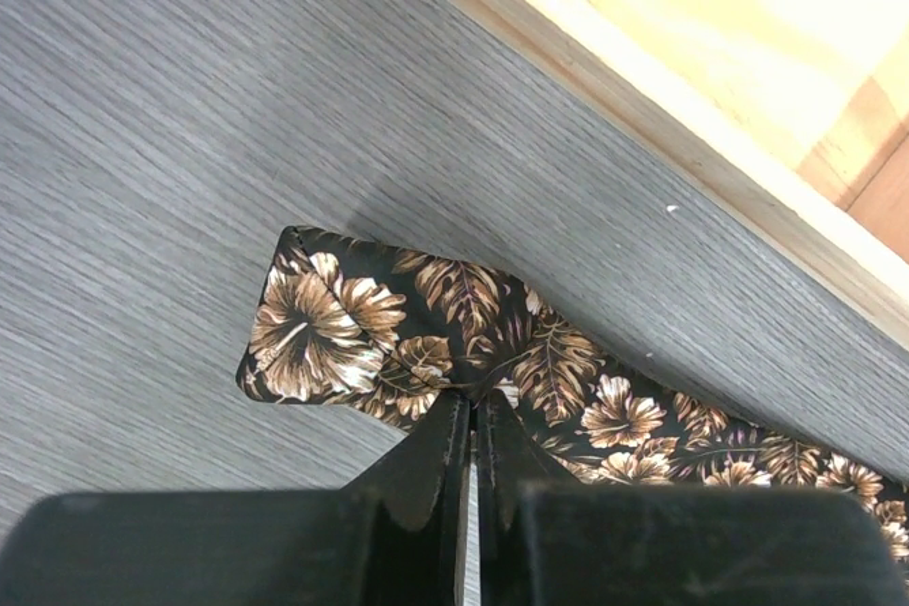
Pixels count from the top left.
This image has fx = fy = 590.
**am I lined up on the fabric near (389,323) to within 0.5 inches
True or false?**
false

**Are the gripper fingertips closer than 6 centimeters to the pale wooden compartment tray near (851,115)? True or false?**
false

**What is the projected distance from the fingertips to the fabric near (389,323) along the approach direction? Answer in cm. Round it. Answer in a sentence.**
In the gripper's forward direction, the gap from the tips to the fabric near (389,323) measures 1 centimeter.

